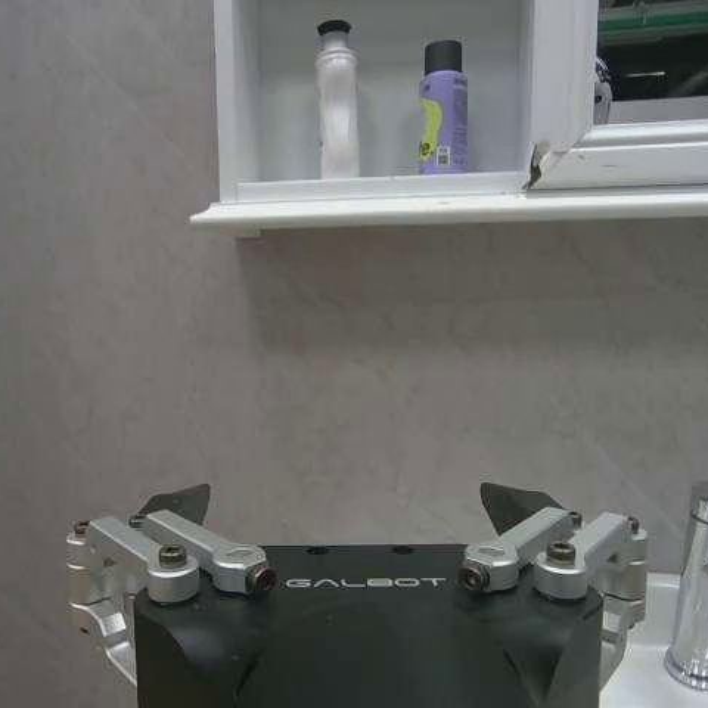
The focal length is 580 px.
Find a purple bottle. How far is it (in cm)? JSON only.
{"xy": [443, 89], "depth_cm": 50.2}
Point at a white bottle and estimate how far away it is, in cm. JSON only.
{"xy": [335, 62], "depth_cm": 52.2}
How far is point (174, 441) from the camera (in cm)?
67.8
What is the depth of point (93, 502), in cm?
70.7
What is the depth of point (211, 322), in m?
0.649
